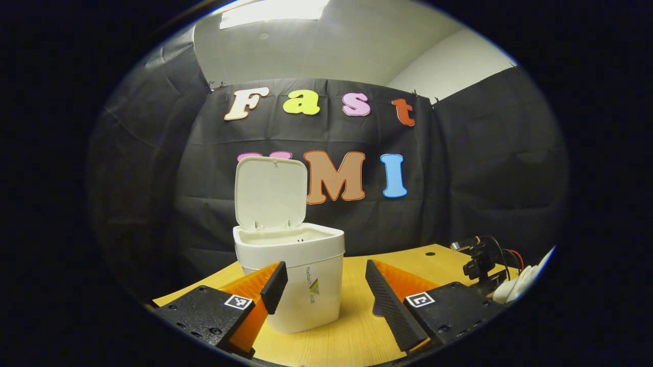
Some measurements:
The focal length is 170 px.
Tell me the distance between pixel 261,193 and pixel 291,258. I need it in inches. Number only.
7.9
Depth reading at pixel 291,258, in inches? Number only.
8.5
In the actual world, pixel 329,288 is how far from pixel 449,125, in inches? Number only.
48.6
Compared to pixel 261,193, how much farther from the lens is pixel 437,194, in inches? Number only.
19.2
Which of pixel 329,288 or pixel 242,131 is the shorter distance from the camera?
pixel 329,288
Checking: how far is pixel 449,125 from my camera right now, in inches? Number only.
31.8
